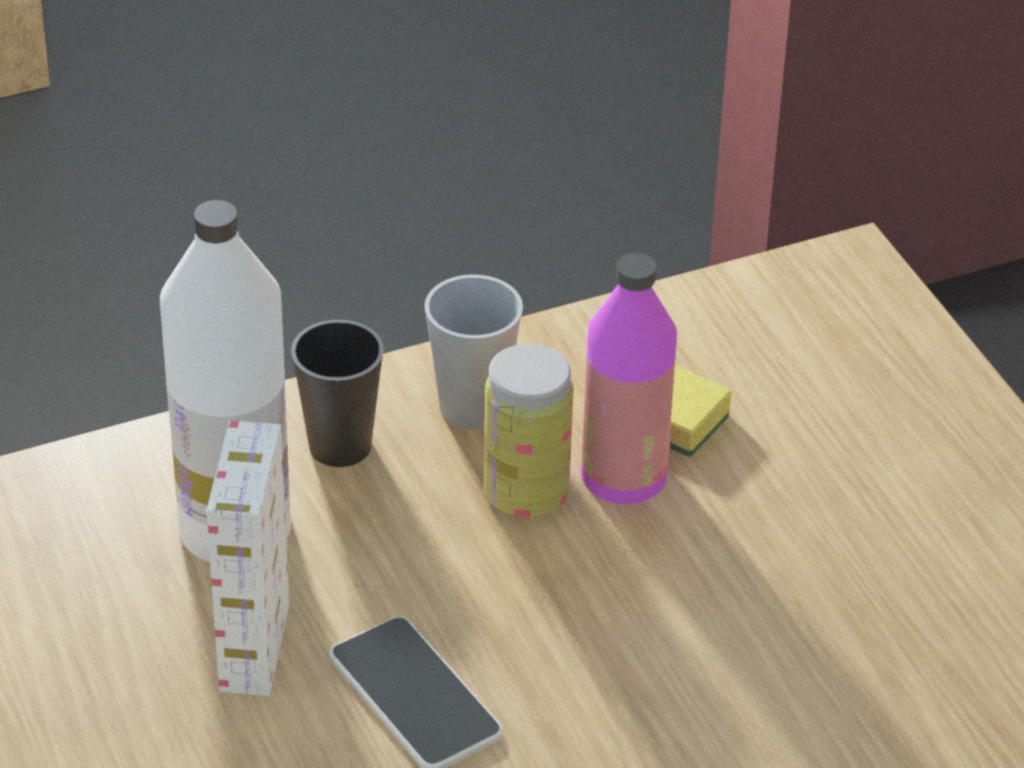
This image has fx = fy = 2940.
Q: Measure the spot at (559, 296) to the cup near (469, 341), straight line.
A: It comes to 1.66 metres.
Q: Measure the bottle near (219, 360) to the spot at (538, 510), straight line.
A: It comes to 0.31 metres.
Q: Measure the phone near (416, 693) to the jar near (528, 430), straight line.
A: It comes to 0.22 metres.
